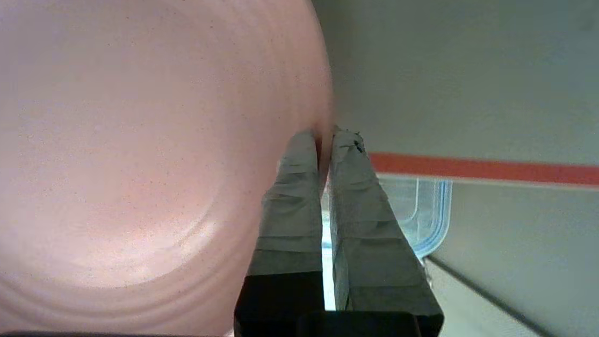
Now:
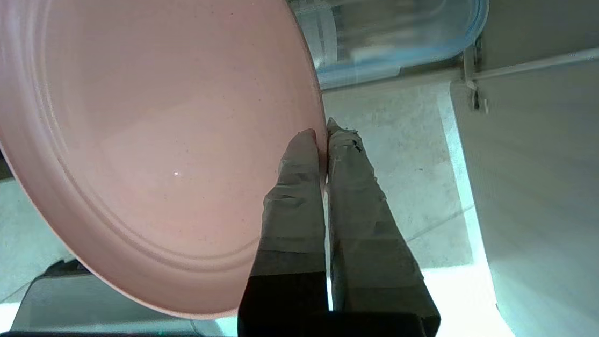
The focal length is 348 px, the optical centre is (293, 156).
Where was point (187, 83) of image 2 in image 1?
[171, 327]
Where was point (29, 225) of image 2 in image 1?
out of view
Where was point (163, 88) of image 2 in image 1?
[142, 321]
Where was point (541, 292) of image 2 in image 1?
out of view
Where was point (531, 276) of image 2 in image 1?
out of view
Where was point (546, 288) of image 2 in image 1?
out of view
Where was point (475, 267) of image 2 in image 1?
out of view
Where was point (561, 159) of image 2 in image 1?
out of view
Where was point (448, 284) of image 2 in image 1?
out of view
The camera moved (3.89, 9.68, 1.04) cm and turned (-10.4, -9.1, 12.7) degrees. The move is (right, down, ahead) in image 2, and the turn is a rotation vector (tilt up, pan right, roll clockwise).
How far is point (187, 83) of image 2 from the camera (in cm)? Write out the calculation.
Match in image 1: (171, 327)
Lens distortion: small
With the camera's turn undone = (171, 327) rotated by (10.4, 9.1, -12.7) degrees = (266, 265)
Disparity in y = 265 − 83 = 182 px
Pixels from centre = 265 − 156 = 109 px
Depth = (focal length × move down − pixels from centre × move ahead) ÷ disparity = (348 × 9.68 − 109 × 1.04) ÷ 182 = (3368.64 − 113.36) ÷ 182 = 3255.28 ÷ 182 = 17.9 cm
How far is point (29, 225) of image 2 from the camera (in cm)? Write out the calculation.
Match in image 1: out of view, so can't triangulate
Depth ≈ 78.8 cm
